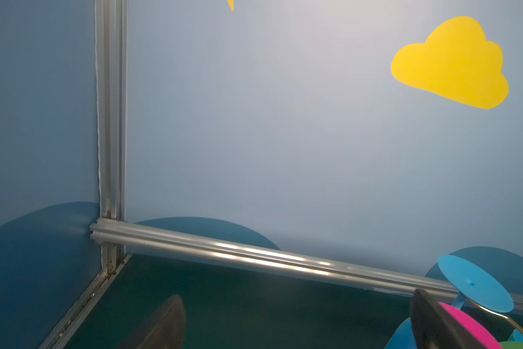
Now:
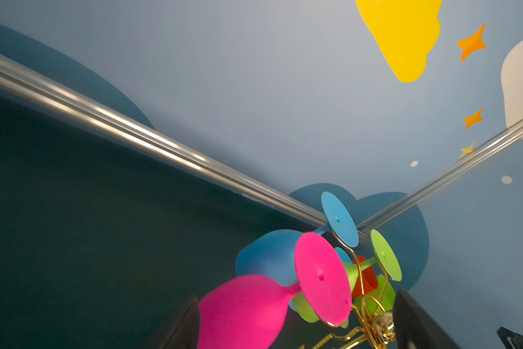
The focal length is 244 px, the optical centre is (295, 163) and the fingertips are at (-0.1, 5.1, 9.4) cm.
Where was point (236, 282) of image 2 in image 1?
out of view
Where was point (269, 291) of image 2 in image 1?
out of view
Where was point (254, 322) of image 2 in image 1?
out of view
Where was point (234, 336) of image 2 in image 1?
out of view
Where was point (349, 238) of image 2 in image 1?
[498, 304]
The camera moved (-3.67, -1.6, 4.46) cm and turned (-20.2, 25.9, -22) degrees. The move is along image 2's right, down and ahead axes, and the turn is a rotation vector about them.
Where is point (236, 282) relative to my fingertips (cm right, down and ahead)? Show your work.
Same point in image 1: out of view, so can't triangulate
Depth: about 27.0 cm
Right of the camera: about -6.5 cm
Down from the camera: about 12.1 cm
Offset = (right, down, depth) - fingertips = (-6.5, 12.1, 27.0) - (-0.1, 5.1, 9.4) = (-6.4, 7.0, 17.6) cm
Would closing now pinch that exact spot? no
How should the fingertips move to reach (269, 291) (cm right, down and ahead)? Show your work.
Same point in image 1: out of view, so can't triangulate
Depth: about 24.8 cm
Right of the camera: about -2.6 cm
Down from the camera: about 12.0 cm
Offset = (right, down, depth) - fingertips = (-2.6, 12.0, 24.8) - (-0.1, 5.1, 9.4) = (-2.5, 6.9, 15.4) cm
Would closing now pinch that exact spot? no
